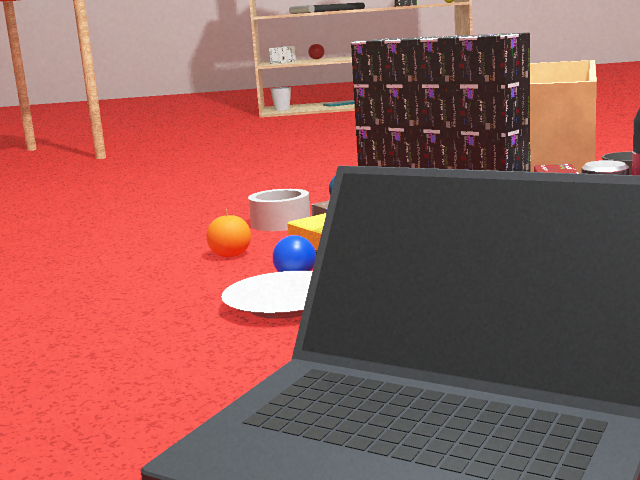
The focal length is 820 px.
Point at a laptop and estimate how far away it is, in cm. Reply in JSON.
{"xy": [450, 338], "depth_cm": 71.9}
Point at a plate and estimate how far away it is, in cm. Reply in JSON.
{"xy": [270, 294], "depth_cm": 99.9}
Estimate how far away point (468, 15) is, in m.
2.830
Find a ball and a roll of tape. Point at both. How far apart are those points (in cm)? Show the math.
Ball: at (294, 254), depth ≈ 103.3 cm
Roll of tape: at (278, 210), depth ≈ 130.4 cm
Difference in the image plane ≈ 7.3 cm
Depth difference = 130.4 − 103.3 = 27.1 cm
Total distance = √(difference in the image plane² + depth difference²) = √(7.3² + 27.1²) = 28.1 cm
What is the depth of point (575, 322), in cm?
67.4
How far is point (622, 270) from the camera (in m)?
0.671
